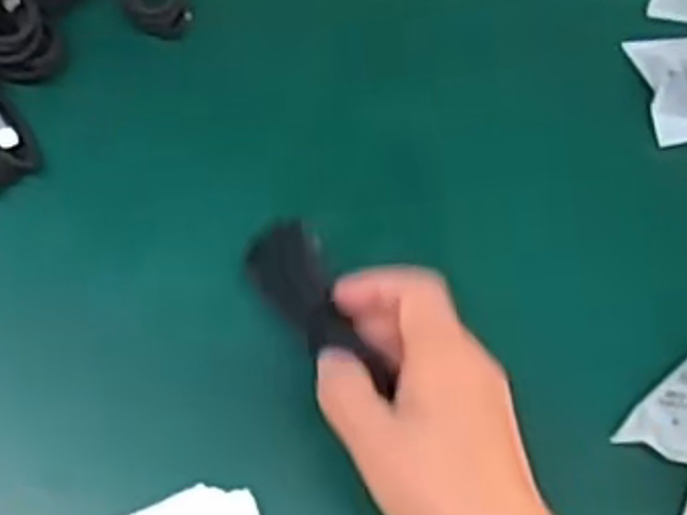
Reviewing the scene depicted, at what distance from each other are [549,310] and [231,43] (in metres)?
0.20

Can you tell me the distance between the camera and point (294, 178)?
54.6 cm

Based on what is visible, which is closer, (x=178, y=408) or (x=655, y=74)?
(x=178, y=408)

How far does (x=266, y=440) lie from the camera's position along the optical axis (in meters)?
0.52

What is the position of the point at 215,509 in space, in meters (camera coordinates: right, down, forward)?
(-0.057, 0.110, 0.502)

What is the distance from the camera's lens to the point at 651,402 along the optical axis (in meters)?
0.54

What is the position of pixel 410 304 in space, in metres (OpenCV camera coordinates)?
(0.027, 0.019, 0.477)

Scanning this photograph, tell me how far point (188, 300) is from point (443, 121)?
0.489 ft

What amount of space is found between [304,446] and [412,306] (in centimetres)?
9.3

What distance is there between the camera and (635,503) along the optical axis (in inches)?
21.31

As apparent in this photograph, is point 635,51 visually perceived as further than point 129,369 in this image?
Yes

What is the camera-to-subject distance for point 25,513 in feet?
1.66

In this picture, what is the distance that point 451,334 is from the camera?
46.5cm

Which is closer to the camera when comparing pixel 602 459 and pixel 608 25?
pixel 602 459

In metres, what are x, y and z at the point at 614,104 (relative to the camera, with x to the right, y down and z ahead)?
(0.131, -0.076, 0.578)

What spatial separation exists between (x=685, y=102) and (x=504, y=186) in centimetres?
10.1

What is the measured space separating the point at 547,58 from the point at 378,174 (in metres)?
0.11

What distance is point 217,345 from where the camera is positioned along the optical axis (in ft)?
1.74

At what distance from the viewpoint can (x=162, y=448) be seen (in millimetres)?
520

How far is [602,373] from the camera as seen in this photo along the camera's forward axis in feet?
1.79
